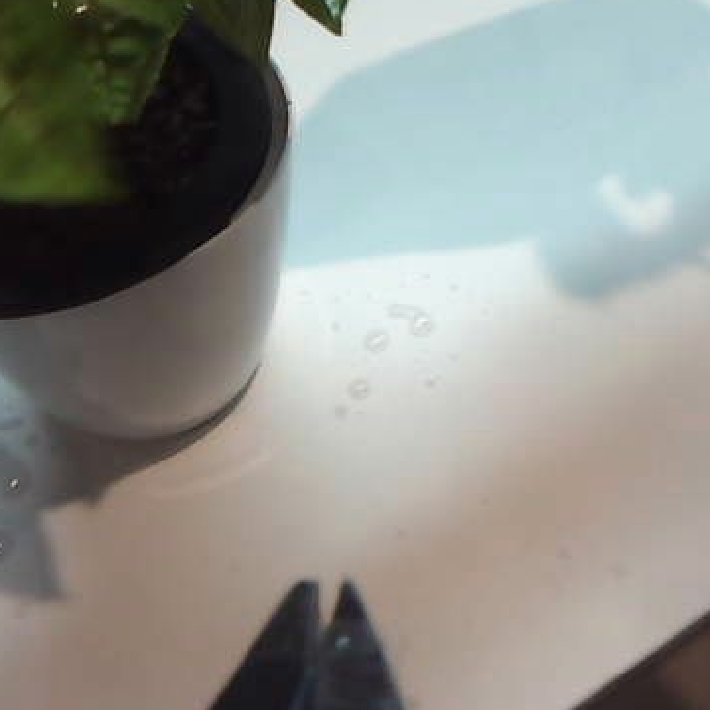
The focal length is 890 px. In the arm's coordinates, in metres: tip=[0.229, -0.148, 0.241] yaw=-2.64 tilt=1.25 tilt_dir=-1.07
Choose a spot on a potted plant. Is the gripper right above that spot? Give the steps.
Potted plant: at (142, 318)
Spot straight below the gripper: below the picture
Offset right in the picture ≈ -0.070 m
Offset up in the picture ≈ 0.123 m
Picture right, in the arm's axes = (cos(yaw), sin(yaw)) = (cos(-2.64), sin(-2.64)) = (-0.877, -0.481)
Picture up, in the arm's axes = (-sin(yaw), cos(yaw)) = (0.481, -0.877)
Move = offset right * picture right + offset up * picture up = -0.070 * (-0.877, -0.481) + 0.123 * (0.481, -0.877) = (0.121, -0.074) m
Goal = tip + move = (0.229, -0.148) + (0.121, -0.074) = (0.350, -0.222) m
Length of the move = sqrt(0.121^2 + (-0.074)^2) = 0.142 m
Lined up (within 0.02 m)? 0.142 >= 0.02, so no
